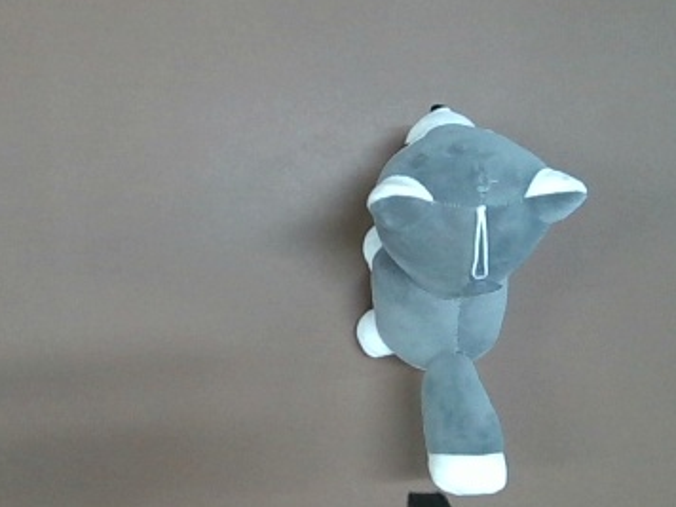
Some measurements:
Operator: Report the depth value at the spot at (631,403). [centimetres] Just the number.
Robot: 65.9
Operator: Taking depth into account, what's the distance between the spot at (619,209) and the spot at (264,344), in centimetres? Just the number.
Robot: 32.1
Operator: Tell me if the spot at (619,209) is nearer to the camera than 40 cm. Answer yes or no.
Robot: no
Operator: how far apart the spot at (551,281) and the spot at (120,232)
[centimetres] Just the number.
Robot: 36.5
Operator: What's the camera depth reading for the spot at (551,281), in centimetres? Just the number.
Robot: 64.8
Operator: Compute the depth of the spot at (120,232) in camera coordinates. [centimetres] Just the number.
Robot: 59.8
